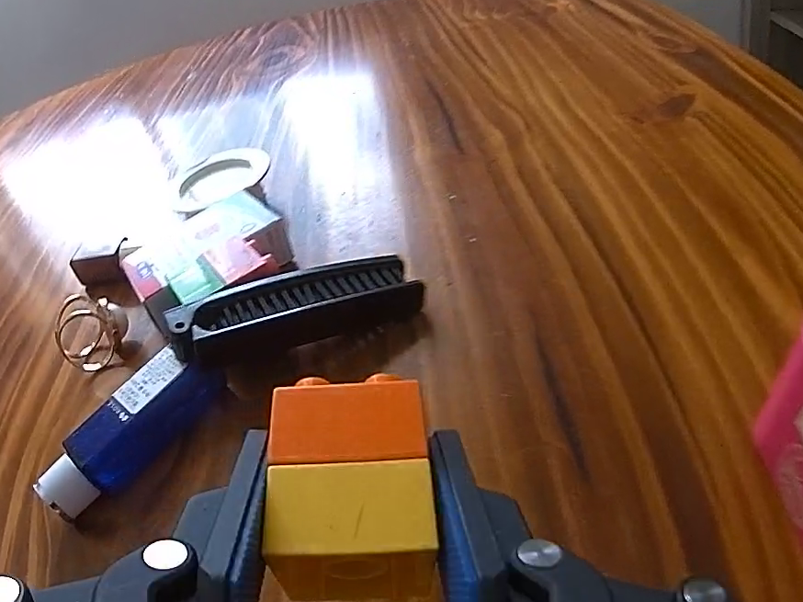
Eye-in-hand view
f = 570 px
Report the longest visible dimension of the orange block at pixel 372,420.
Probably 3.1 cm.

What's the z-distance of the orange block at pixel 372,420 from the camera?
The orange block at pixel 372,420 sits about 11.2 cm away.

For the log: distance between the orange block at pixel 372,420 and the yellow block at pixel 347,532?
Around 2.4 cm.

